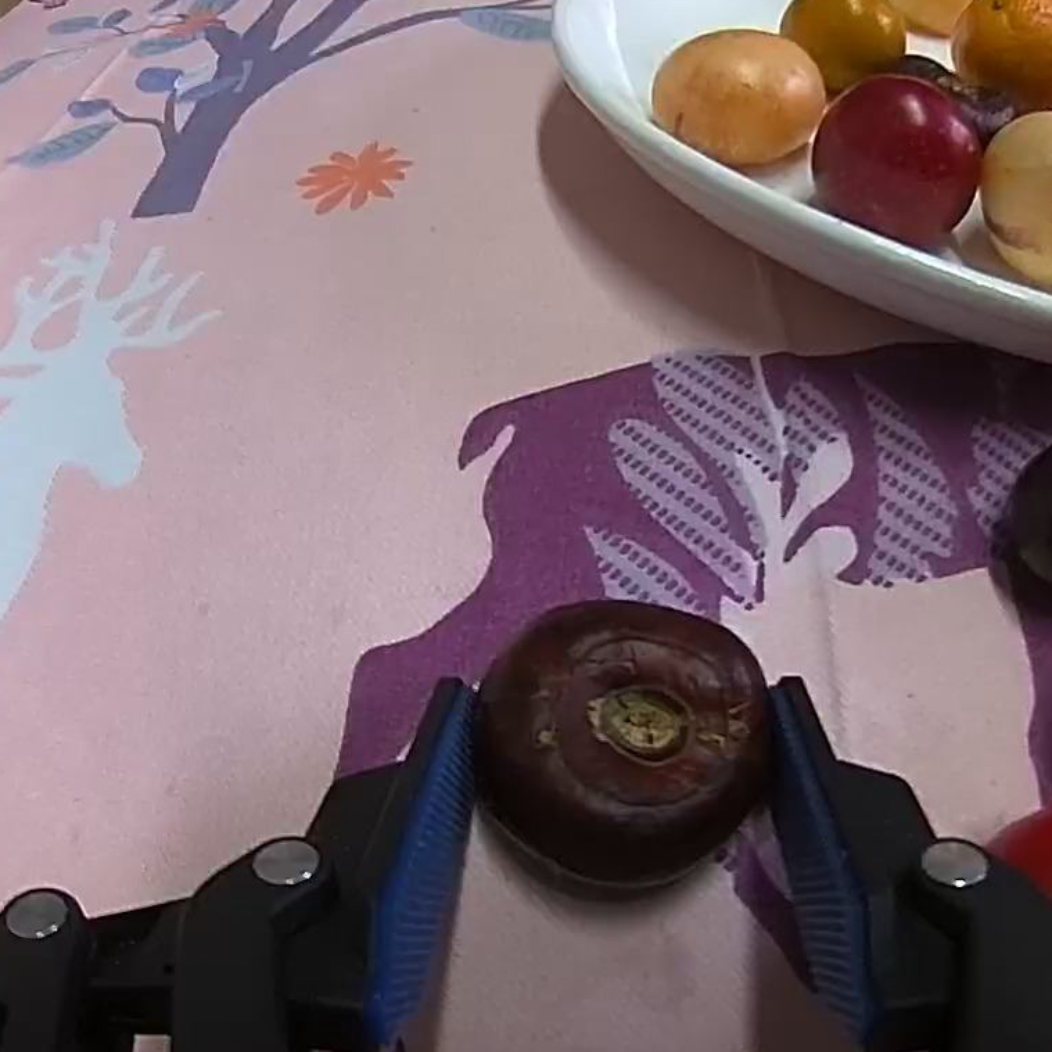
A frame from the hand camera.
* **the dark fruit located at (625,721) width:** 3.9 centimetres
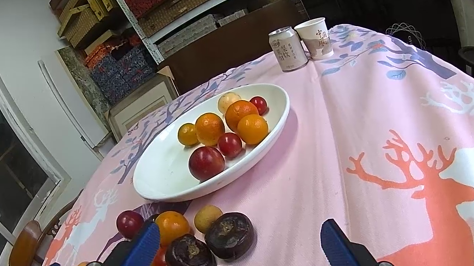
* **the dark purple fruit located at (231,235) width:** 4.0 centimetres
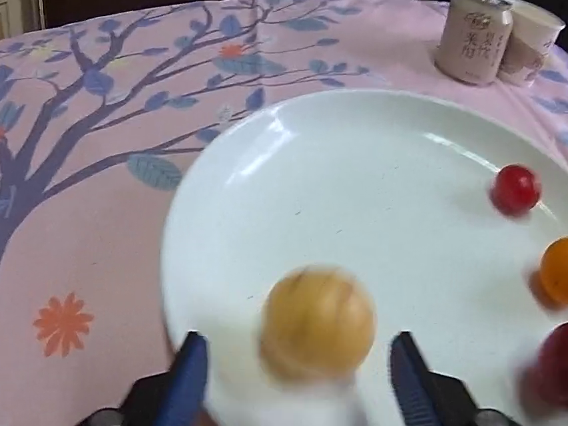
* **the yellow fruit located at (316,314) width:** 4.0 centimetres
